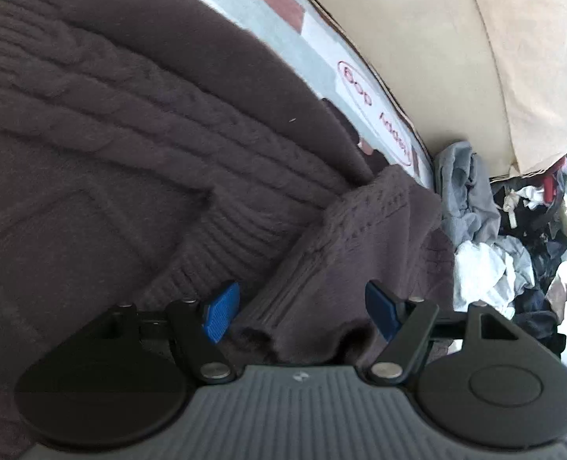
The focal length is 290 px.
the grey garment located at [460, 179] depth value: 25.1 inches
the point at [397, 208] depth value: 8.8 inches
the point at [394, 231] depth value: 8.7 inches
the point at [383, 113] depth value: 17.4 inches
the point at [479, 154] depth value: 25.2 inches
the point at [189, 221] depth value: 5.9 inches
